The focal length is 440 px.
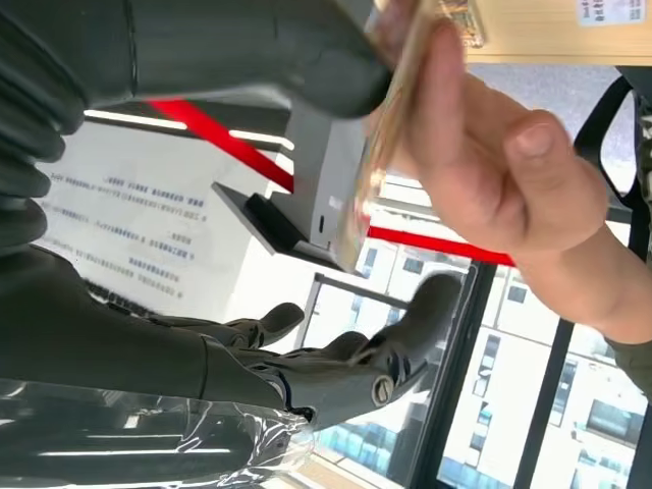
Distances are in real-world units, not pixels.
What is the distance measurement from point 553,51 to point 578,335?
2941 mm

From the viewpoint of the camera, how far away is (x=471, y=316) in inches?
123.71

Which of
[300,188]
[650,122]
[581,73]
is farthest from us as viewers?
[581,73]

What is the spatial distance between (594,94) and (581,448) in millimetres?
2172

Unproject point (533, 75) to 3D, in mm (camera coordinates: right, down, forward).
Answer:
(862, -701, 1786)

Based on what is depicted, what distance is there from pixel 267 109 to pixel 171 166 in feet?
2.76

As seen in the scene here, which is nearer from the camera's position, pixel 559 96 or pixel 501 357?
pixel 559 96

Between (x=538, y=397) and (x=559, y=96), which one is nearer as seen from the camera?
(x=559, y=96)

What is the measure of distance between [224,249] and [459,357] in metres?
1.83

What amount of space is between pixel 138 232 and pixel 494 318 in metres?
2.72

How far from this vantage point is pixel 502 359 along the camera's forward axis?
3054mm

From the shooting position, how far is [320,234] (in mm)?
1195

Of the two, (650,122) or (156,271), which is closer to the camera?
(650,122)

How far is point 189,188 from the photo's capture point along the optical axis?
3.19 meters

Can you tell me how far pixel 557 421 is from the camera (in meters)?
2.77

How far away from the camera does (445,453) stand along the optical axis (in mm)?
3071

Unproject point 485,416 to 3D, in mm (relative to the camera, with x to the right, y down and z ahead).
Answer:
(1125, 1210, 3016)

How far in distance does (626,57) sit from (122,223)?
352.6 cm

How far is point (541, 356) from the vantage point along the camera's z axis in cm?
294.6

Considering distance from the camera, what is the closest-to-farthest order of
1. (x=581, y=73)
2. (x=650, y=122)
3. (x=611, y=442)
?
(x=650, y=122), (x=581, y=73), (x=611, y=442)

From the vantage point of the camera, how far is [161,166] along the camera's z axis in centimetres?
336.5

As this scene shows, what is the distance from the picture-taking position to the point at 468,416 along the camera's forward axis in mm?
3069

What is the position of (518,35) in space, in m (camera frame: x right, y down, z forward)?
(0.198, -0.215, 0.443)
